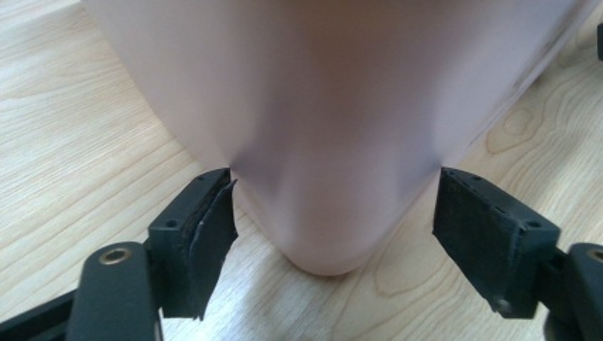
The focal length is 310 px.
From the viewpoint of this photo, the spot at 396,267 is 13.4 cm away.
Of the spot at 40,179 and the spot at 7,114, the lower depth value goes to the spot at 40,179.
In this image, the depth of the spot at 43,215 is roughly 15.4 cm.
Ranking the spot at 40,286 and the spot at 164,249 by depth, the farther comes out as the spot at 40,286.
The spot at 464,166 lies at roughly 16.1 cm from the camera.
